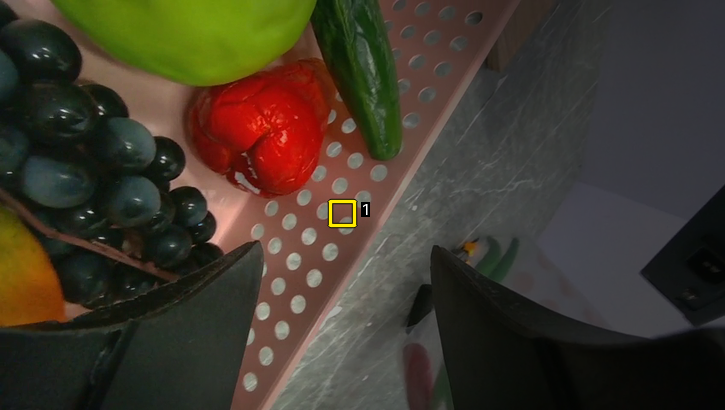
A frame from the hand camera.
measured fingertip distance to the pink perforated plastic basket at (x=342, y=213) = 3.1 centimetres
